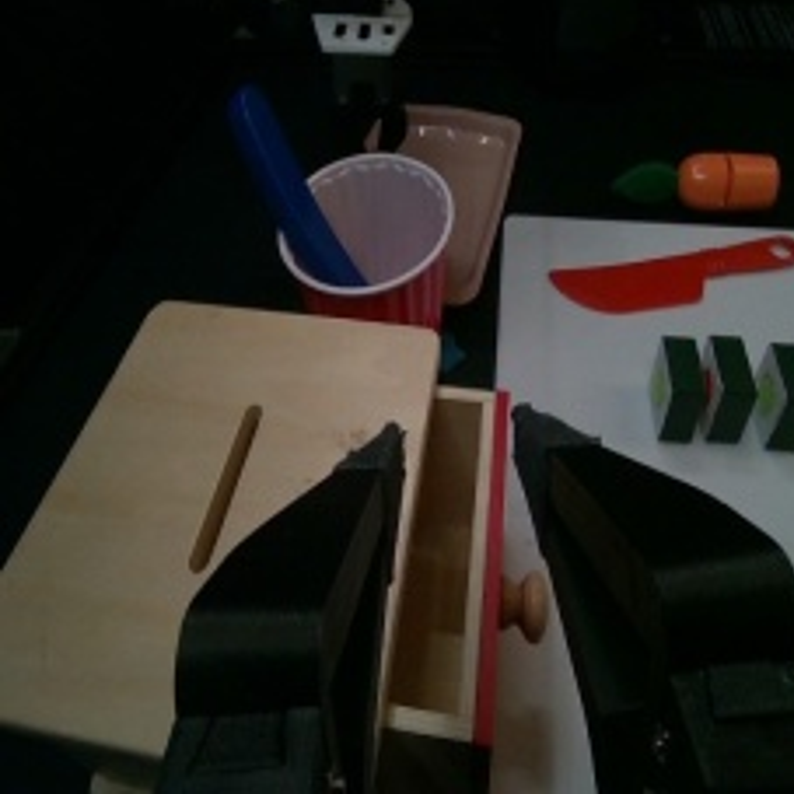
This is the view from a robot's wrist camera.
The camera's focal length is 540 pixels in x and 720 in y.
If this image had been mistakenly mirrored left-to-right, on which side of the orange toy carrot would the blue knife near [281, 173] appear, left or right?

right

Moving straight from the camera at a steady speed, which of the orange toy carrot or the blue knife near [281, 173] would be reached sooner?

the blue knife

If the camera wanted to lean toward the wooden box near [260, 494], which way would it lean, left or right?

left

To look directly at the orange toy carrot, should a person facing the camera head-on turn right or left?

left

Suppose a laser rangefinder on the camera measures both. Which reflection returns later, the blue knife near [281, 173] or the orange toy carrot?

the orange toy carrot

Which side of the frame, left or right, would you cut away to lose the blue knife near [281, 173] while keeping the red knife near [683, 278]?

left

